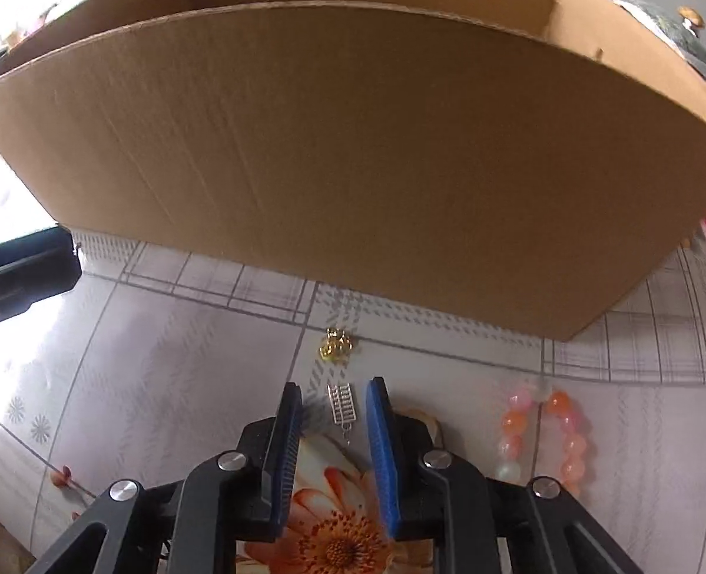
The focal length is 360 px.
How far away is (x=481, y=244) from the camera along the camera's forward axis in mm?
99

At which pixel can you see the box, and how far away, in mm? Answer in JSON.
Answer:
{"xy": [335, 152], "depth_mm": 83}

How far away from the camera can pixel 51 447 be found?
11.0 centimetres

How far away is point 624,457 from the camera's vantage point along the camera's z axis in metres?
0.104

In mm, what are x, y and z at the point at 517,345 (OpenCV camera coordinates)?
(68, 23, 137)

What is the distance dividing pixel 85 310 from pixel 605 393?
245 millimetres

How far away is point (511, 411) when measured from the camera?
120mm

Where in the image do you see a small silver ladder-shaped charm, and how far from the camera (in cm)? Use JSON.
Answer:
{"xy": [340, 411], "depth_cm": 12.6}

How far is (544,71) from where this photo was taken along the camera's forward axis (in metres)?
0.049

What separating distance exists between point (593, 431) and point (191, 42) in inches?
7.07

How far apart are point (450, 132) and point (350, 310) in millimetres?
90

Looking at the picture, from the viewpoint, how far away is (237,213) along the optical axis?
0.389 ft

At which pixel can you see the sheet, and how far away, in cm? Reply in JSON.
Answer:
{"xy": [158, 340], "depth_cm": 13.9}

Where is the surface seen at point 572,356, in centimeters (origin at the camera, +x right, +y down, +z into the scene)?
(9.4, 2.8, 13.3)

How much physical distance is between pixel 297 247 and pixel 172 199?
0.051 meters

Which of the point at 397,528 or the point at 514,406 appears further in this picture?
the point at 514,406

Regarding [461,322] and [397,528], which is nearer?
[397,528]

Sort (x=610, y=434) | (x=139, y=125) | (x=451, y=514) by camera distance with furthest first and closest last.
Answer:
(x=610, y=434)
(x=139, y=125)
(x=451, y=514)

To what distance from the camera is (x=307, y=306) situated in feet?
0.481

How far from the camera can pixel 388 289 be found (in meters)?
0.140
